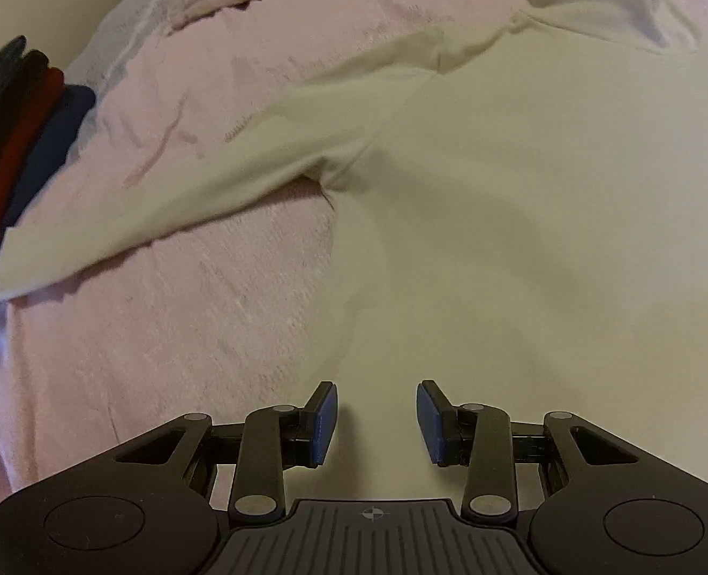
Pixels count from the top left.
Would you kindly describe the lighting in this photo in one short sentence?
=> The lighting is soft and rather dim.
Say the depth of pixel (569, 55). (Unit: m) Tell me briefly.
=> About 0.185 m.
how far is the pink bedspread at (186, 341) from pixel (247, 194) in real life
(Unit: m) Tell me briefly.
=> Roughly 0.082 m.
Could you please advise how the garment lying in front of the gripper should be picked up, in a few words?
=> Pinch a fabric edge and lift gently.
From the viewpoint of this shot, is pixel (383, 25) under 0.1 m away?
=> no
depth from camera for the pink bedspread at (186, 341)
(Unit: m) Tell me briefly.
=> Close to 0.172 m.
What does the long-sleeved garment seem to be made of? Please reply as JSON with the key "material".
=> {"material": "fabric"}
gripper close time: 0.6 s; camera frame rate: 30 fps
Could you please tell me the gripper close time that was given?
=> 0.6 s
